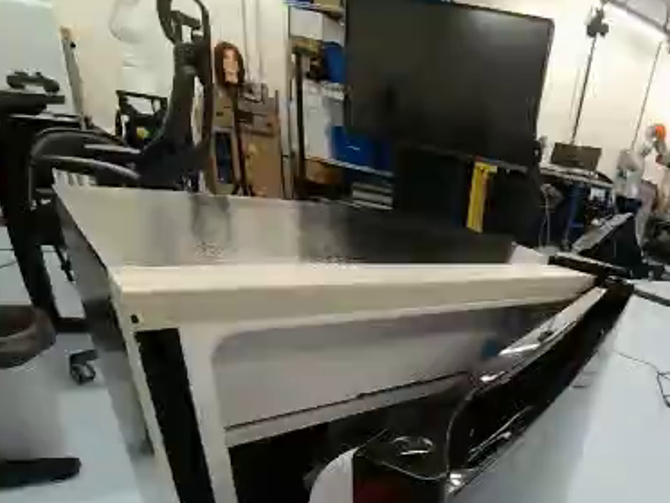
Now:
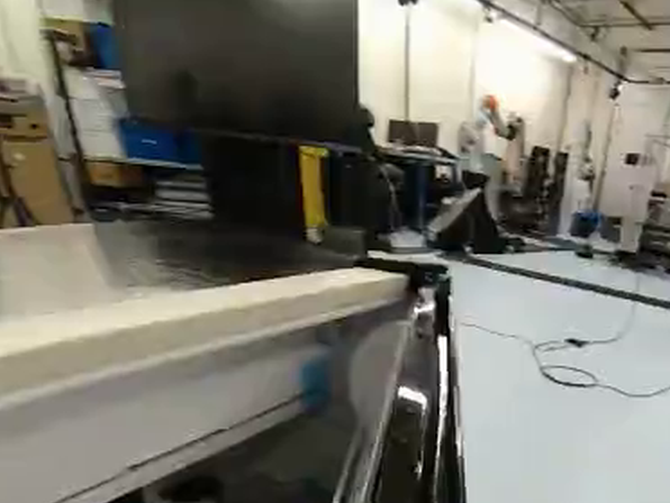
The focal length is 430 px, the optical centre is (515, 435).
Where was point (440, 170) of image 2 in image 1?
[594, 193]
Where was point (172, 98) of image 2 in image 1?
[380, 112]
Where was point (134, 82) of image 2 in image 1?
[351, 94]
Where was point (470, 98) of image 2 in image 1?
[638, 125]
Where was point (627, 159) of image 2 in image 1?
out of view
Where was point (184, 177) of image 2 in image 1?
[375, 181]
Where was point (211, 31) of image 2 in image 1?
[423, 55]
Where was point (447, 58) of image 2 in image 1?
[622, 87]
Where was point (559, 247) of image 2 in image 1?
out of view
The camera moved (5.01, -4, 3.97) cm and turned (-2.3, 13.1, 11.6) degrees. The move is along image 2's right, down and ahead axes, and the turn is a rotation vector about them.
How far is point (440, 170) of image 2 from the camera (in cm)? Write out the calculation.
Match in image 1: (594, 193)
Lens distortion: small
With the camera's turn undone = (594, 193) rotated by (2.3, -13.1, -11.6) degrees = (443, 169)
Shift in x = 443 - 440 = 3 px, too small to triangulate
Depth ≈ 623.9 cm
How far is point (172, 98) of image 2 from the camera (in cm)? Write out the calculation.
Match in image 1: (380, 112)
Lens distortion: too large to triangulate
Depth ≈ 264.8 cm
